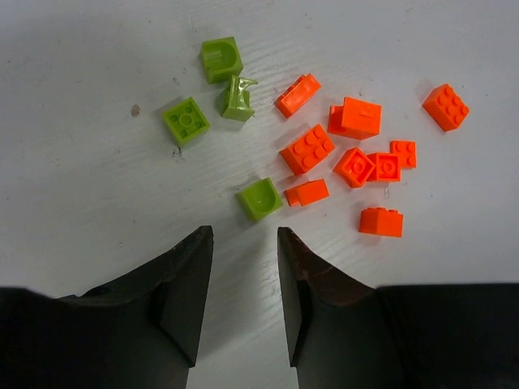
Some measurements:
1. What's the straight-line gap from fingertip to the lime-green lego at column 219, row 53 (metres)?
Around 0.09 metres.
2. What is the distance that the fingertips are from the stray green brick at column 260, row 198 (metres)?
Around 0.02 metres.
